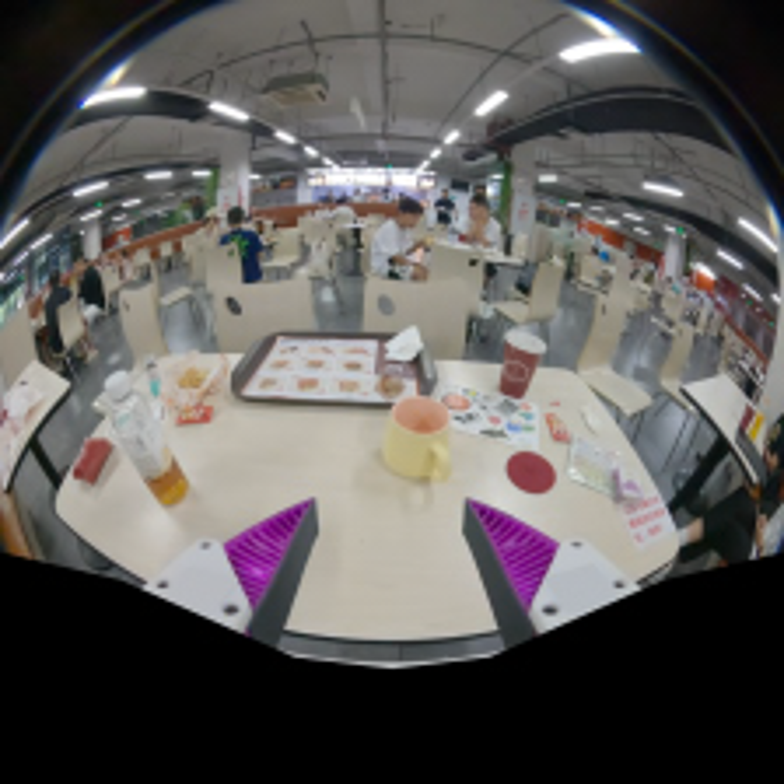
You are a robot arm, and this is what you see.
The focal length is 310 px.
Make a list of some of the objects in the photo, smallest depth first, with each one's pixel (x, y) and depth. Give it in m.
clear plastic bottle: [152, 442]; 0.295 m
dark red coaster: [533, 474]; 0.445 m
yellow mug: [418, 432]; 0.474 m
red snack packet: [201, 414]; 0.506 m
red snack packet: [554, 421]; 0.553 m
dark red paper cup: [523, 355]; 0.557 m
sticker sheet: [491, 414]; 0.571 m
brown serving tray: [425, 372]; 0.638 m
sticker sheet: [295, 369]; 0.655 m
crumpled white napkin: [407, 344]; 0.724 m
beige chair: [246, 316]; 0.904 m
beige chair: [390, 306]; 0.922 m
beige chair: [596, 358]; 1.416 m
beige chair: [544, 299]; 1.879 m
beige chair: [285, 260]; 3.195 m

